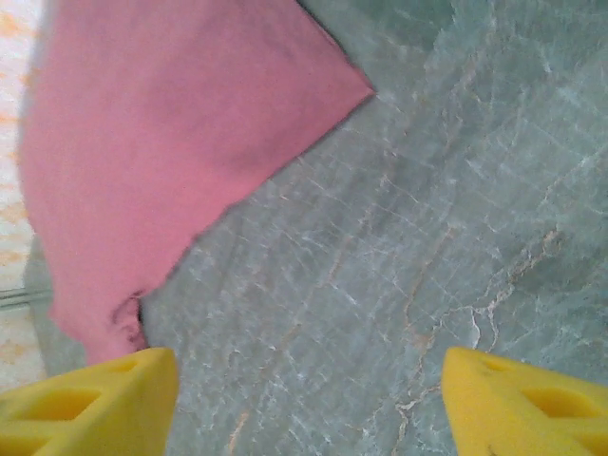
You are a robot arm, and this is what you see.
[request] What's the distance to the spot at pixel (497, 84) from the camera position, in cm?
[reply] 17.6
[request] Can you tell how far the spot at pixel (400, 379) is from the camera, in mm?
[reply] 219
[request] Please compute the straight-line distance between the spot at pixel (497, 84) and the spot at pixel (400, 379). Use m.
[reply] 0.168
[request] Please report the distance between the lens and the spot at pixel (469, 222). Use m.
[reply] 0.188
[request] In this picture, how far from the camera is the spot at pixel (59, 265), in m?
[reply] 0.559
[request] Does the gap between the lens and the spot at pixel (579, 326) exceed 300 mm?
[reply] no
